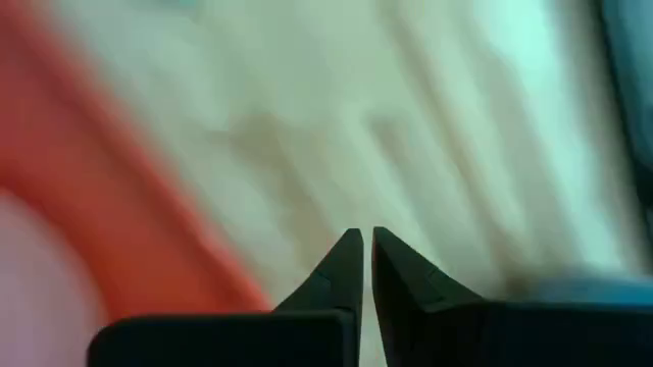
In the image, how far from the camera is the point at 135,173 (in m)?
0.208

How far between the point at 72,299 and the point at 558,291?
1.257 feet

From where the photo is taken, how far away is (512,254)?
0.293m

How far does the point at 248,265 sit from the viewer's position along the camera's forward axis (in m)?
0.241

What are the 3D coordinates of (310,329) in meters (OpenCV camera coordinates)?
(-0.002, 0.015, 0.034)

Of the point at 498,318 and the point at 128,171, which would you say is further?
the point at 128,171

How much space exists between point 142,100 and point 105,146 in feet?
0.118

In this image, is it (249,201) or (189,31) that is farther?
(249,201)

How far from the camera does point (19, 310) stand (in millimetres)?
212

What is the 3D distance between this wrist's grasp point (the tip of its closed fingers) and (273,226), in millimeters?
140

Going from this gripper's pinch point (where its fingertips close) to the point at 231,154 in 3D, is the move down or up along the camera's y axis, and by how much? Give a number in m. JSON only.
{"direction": "up", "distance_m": 0.038}

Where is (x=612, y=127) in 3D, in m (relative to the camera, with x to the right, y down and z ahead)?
(0.235, -0.047, 0.276)

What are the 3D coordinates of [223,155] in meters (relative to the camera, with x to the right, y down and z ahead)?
(-0.071, -0.019, 0.217)

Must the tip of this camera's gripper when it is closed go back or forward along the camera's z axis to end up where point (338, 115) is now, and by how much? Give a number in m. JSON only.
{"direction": "forward", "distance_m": 0.118}

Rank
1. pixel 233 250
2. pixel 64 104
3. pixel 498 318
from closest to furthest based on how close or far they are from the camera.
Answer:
pixel 498 318 < pixel 64 104 < pixel 233 250

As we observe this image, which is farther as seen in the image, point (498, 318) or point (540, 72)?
point (540, 72)

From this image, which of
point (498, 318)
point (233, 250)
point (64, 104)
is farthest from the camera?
point (233, 250)

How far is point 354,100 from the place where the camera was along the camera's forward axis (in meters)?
0.226

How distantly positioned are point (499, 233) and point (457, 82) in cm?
13.5

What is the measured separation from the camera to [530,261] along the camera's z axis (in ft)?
0.982

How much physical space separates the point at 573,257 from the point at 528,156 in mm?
121

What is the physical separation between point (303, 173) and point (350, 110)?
0.054 m

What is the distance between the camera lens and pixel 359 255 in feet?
0.281

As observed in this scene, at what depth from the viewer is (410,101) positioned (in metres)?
0.235

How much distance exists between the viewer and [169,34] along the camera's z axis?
193mm

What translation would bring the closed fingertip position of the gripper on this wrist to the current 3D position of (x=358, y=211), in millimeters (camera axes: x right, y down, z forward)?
(9, 2, 140)

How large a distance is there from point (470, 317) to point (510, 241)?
0.283 metres
